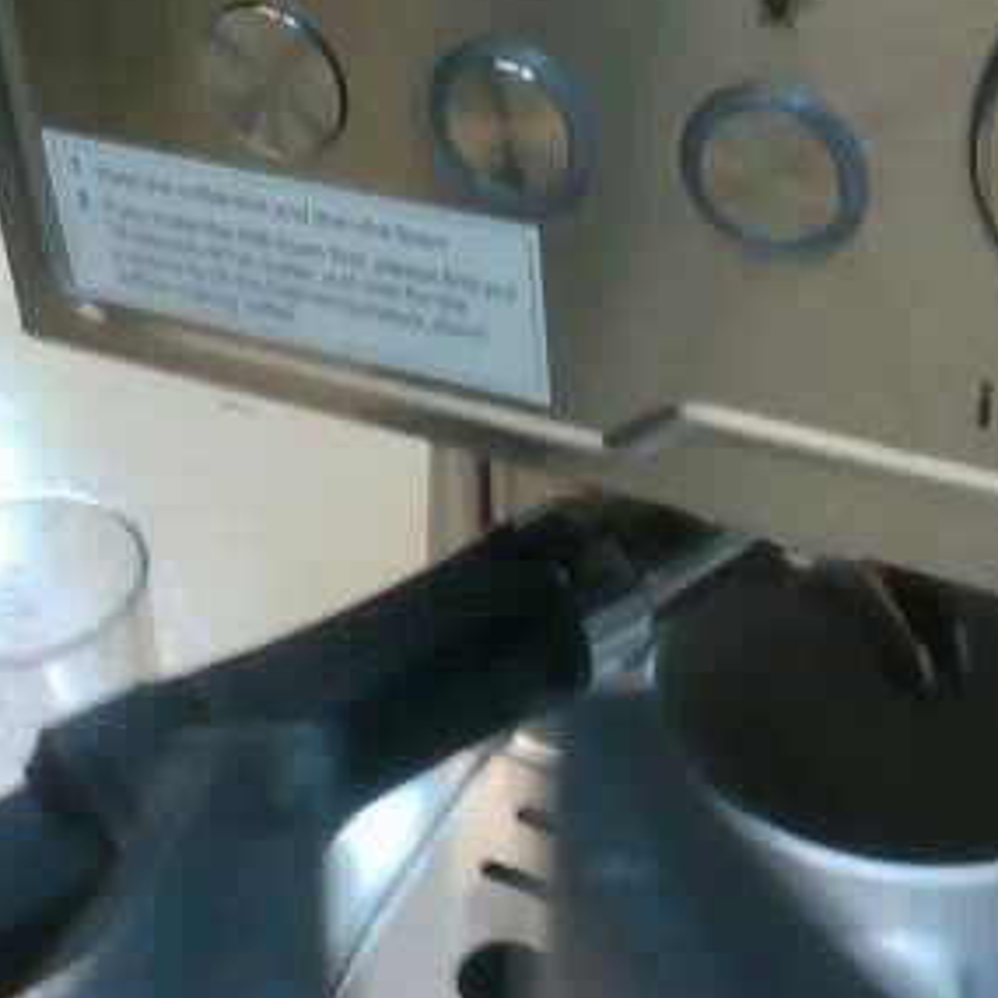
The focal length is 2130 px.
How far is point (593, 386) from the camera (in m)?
0.25
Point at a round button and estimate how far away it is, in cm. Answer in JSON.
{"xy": [264, 64], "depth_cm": 24.6}
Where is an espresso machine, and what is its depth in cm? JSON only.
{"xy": [793, 29], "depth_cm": 21.2}
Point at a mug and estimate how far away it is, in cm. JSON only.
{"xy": [950, 772], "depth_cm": 31.9}
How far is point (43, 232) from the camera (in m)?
0.28
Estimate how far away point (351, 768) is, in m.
0.27
